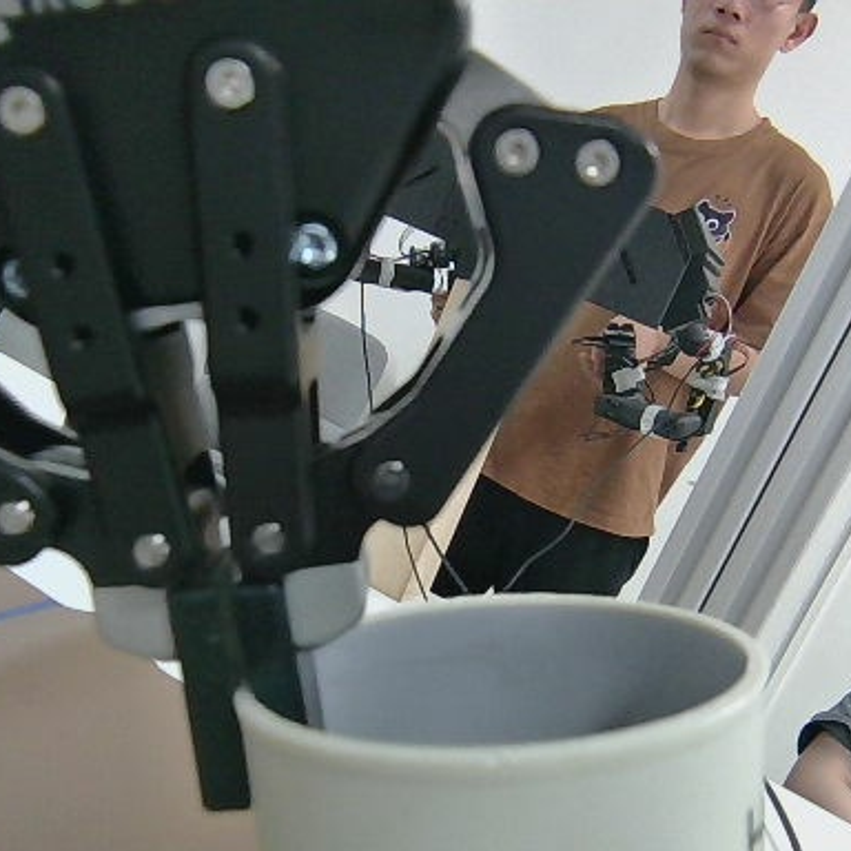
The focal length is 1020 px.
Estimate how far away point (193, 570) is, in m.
0.14
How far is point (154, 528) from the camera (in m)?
0.14
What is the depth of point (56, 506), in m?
0.14
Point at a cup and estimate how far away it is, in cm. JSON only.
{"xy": [513, 829], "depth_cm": 11.8}
